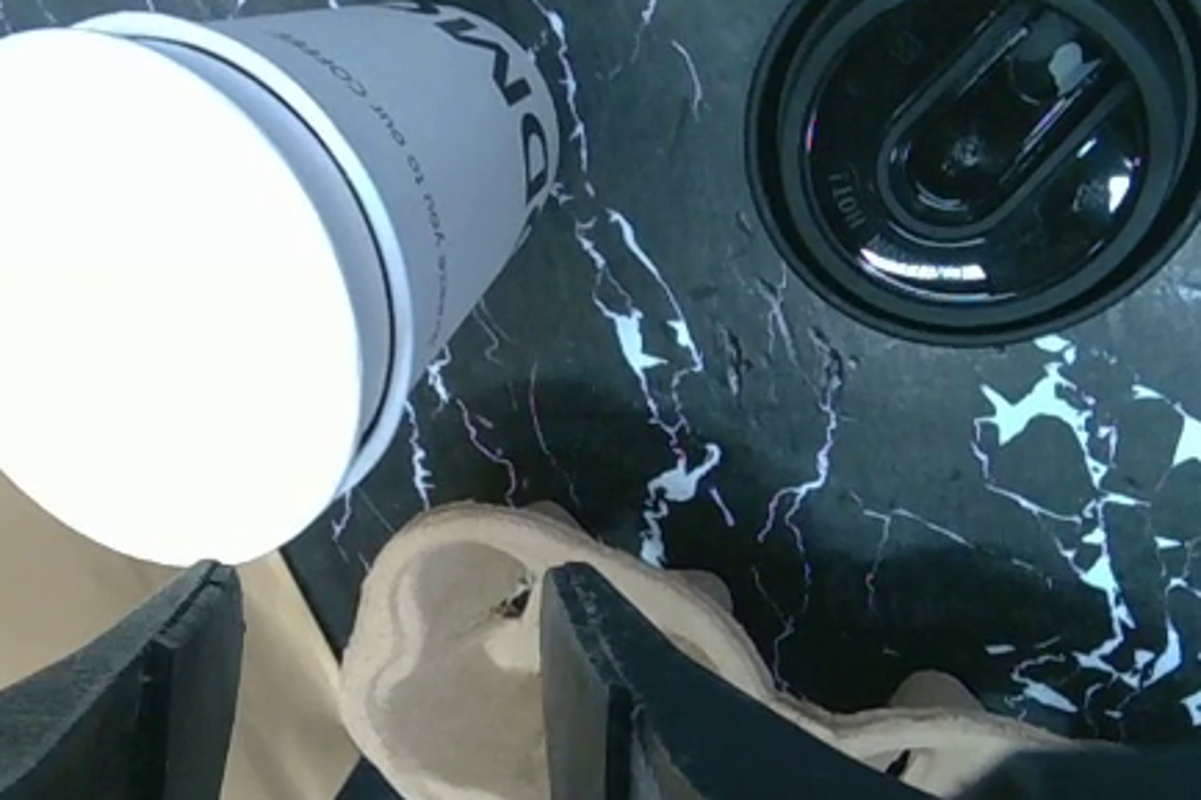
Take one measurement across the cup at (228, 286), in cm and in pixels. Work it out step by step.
True size ≈ 8.4 cm
Edges: (220, 20), (238, 559)
Size in the image = sqrt((238 - 220)^2 + (559 - 20)^2) = 539 px
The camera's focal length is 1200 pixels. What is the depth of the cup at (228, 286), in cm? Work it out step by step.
Depth = focal length * true size / size in the image = 1200 * 8.4 / 539 = 18.7 cm
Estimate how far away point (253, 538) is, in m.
0.196
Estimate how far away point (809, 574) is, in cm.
30.3
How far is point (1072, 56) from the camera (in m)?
0.216
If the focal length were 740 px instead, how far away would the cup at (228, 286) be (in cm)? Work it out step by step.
Depth = focal length * true size / size in the image = 740 * 8.4 / 539 = 11.5 cm
